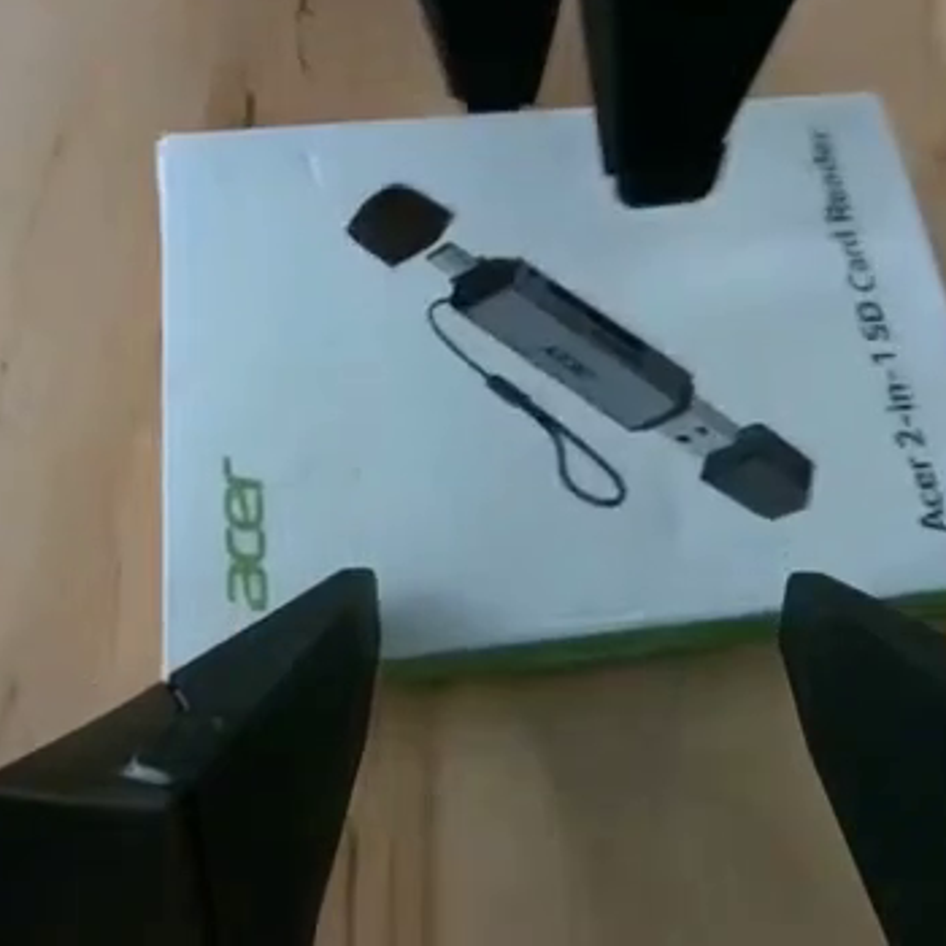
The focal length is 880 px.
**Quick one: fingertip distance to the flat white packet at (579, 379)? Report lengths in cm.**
3.4 cm

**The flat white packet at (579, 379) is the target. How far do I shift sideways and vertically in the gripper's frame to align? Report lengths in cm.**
left by 0.2 cm, then up by 2.5 cm

